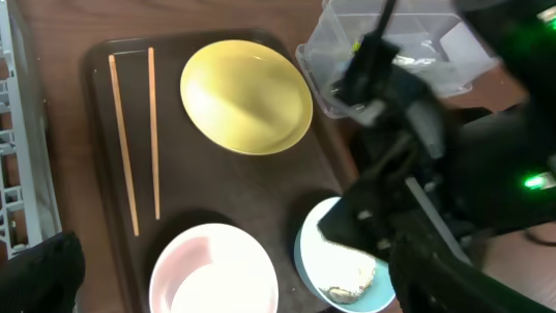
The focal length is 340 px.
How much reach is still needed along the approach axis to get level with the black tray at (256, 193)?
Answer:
26.5 centimeters.
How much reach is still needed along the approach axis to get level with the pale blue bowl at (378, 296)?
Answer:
17.3 centimeters.
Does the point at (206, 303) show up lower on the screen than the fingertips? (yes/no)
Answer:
Yes.
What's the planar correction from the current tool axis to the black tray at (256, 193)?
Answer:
Right: 2.7 centimeters and down: 17.6 centimeters.
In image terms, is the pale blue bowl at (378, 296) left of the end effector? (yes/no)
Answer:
No.
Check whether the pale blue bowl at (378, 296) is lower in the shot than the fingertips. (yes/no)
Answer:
Yes.
